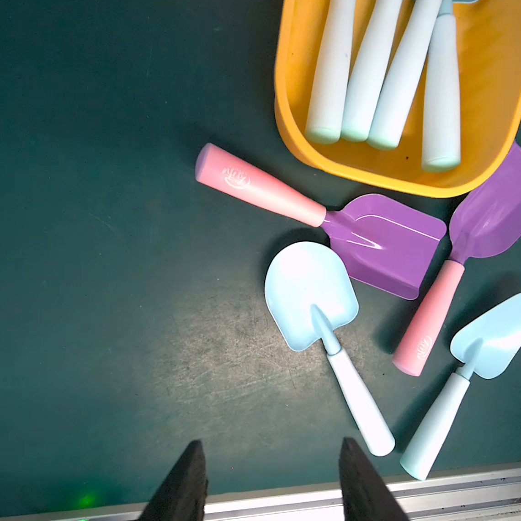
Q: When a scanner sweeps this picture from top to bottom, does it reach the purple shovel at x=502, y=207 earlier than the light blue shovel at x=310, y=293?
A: Yes
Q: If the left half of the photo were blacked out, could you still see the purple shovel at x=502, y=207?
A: Yes
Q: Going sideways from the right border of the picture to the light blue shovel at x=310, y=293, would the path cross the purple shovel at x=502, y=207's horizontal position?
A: Yes
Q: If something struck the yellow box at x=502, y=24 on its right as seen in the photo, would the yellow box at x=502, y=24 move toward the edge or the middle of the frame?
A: The middle
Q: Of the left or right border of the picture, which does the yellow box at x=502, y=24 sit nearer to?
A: Right
